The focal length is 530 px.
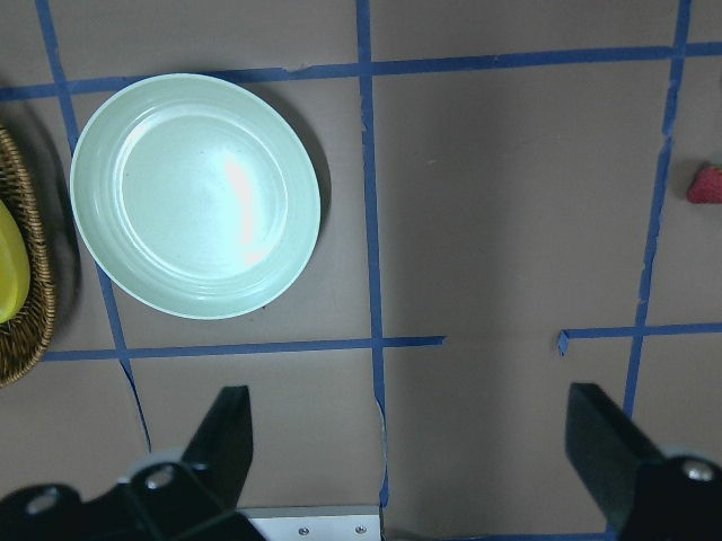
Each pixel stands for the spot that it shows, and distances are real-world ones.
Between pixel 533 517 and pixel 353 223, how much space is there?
0.370 meters

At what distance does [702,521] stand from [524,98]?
1.232ft

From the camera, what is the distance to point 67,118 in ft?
1.372

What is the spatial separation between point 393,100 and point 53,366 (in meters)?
0.398

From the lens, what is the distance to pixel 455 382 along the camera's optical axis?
0.498 meters

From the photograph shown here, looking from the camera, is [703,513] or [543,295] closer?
[703,513]

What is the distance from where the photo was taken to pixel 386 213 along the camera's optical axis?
44.2 centimetres

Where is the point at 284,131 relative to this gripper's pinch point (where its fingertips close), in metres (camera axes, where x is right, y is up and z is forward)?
(-0.076, 0.144, 0.241)

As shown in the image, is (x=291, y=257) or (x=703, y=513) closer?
(x=703, y=513)

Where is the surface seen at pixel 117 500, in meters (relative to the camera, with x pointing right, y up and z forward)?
(-0.046, -0.042, 0.096)

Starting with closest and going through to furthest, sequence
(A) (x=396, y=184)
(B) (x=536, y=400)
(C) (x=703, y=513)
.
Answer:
(C) (x=703, y=513) < (A) (x=396, y=184) < (B) (x=536, y=400)

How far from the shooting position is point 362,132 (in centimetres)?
41.9

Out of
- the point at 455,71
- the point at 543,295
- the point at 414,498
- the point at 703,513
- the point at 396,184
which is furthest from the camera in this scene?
the point at 414,498

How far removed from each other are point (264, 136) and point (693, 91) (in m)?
0.335

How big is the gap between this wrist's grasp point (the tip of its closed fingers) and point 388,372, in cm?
34.1

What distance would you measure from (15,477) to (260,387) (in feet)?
0.943

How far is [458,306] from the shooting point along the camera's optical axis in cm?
47.0

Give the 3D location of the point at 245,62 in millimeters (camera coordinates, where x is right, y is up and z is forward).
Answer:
(-95, 158, 402)

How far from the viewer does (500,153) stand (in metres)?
0.424

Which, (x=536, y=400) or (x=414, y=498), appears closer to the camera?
(x=536, y=400)

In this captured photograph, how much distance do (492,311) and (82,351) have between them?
38.0cm

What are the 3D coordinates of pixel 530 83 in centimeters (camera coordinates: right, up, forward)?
(12.4, 14.3, 40.6)

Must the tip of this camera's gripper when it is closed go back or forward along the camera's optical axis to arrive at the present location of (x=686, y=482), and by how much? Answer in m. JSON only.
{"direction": "back", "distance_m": 0.064}

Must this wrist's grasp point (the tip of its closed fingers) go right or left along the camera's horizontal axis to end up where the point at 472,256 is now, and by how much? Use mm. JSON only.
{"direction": "right", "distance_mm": 77}

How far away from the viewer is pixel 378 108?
413 millimetres

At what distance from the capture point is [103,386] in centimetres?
50.4

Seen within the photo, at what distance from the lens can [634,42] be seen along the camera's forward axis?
1.298 feet
